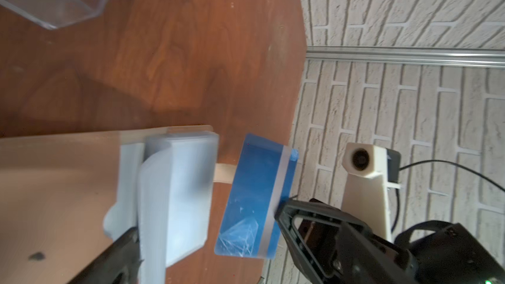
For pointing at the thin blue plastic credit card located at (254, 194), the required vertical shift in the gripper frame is down.
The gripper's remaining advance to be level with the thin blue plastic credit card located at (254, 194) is 6cm.
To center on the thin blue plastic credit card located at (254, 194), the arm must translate right.
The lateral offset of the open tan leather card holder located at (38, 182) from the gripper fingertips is 9cm left.
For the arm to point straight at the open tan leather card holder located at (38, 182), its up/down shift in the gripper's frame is 2cm up.
